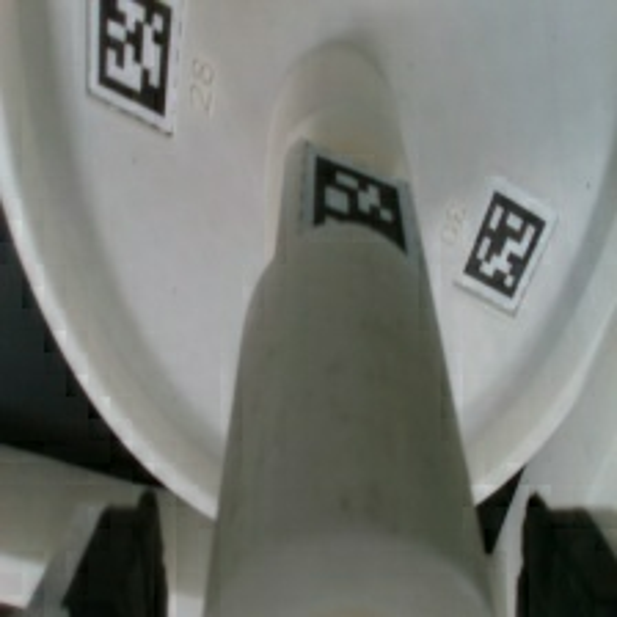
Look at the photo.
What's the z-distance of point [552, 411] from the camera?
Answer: ~166 millimetres
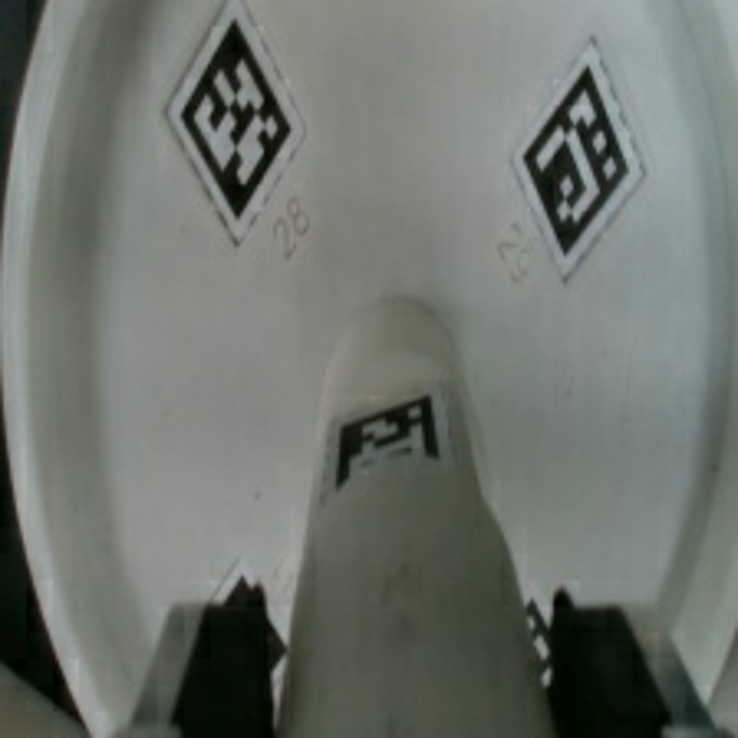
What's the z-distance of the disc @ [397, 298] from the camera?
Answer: ~147 millimetres
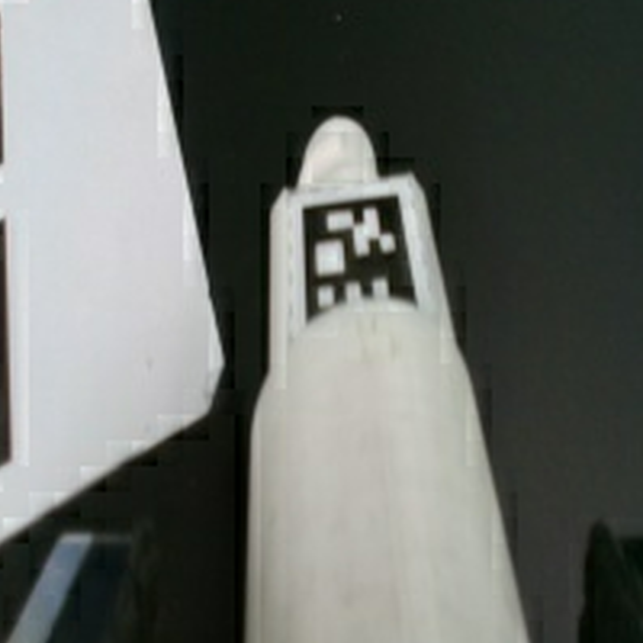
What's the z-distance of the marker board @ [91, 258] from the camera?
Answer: ~142 millimetres
